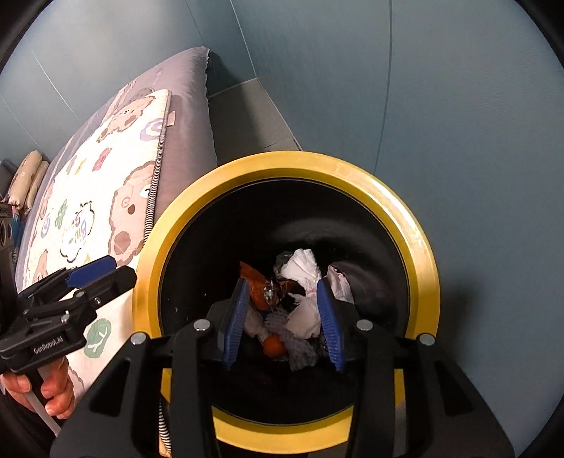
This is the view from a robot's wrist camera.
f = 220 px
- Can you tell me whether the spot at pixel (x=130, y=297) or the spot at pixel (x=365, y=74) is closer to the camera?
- The spot at pixel (x=130, y=297).
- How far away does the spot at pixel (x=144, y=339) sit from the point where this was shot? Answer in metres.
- ~0.062 meters.
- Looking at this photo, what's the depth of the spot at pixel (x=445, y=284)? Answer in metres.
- ~0.237 meters.
